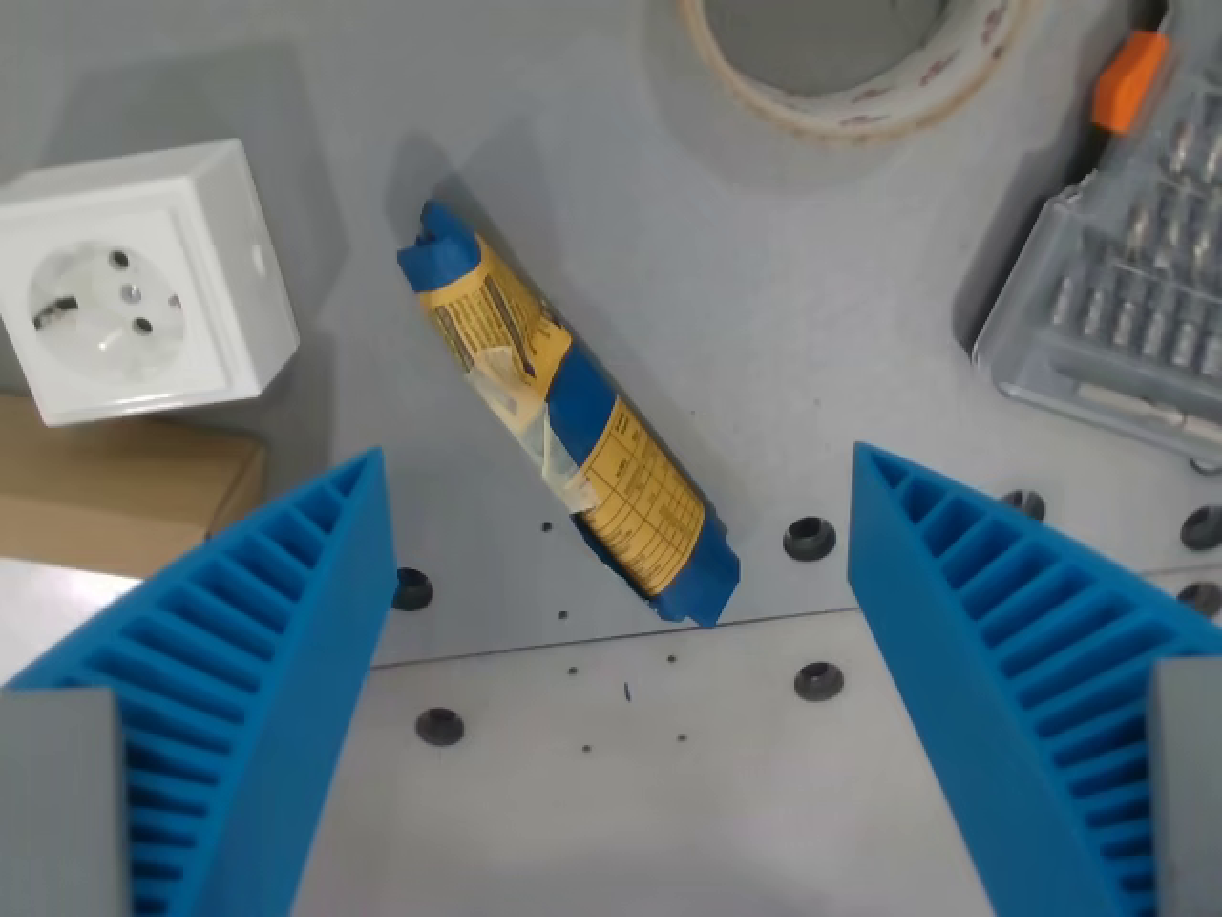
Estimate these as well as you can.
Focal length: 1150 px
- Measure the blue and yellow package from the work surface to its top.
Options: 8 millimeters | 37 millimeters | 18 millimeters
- 37 millimeters
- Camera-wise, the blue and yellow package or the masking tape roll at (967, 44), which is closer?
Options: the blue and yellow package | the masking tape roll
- the masking tape roll
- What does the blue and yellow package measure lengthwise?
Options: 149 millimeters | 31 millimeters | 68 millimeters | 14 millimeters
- 149 millimeters
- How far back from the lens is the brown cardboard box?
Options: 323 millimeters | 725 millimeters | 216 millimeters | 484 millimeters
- 323 millimeters
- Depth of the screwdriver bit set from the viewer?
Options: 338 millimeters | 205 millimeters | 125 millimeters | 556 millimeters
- 338 millimeters
